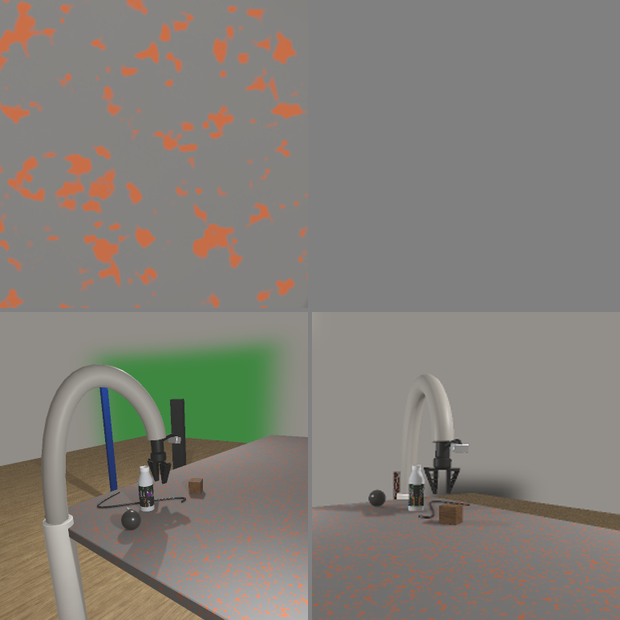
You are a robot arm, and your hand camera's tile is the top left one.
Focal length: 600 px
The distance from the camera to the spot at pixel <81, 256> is 19.7 cm.
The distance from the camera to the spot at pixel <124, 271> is 19.5 cm.
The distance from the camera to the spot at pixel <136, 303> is 19.6 cm.
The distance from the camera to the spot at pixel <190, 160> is 18.8 cm.
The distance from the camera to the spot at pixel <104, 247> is 19.5 cm.
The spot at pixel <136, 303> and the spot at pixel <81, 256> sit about 2.3 cm from each other.
